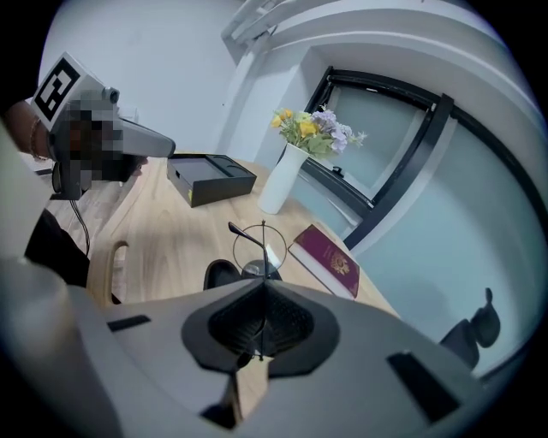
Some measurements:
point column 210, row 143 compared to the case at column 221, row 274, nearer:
case at column 221, row 274
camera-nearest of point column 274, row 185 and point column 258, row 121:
point column 274, row 185
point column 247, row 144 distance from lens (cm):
113.2
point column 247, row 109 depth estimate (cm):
114.2
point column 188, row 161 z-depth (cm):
39.3
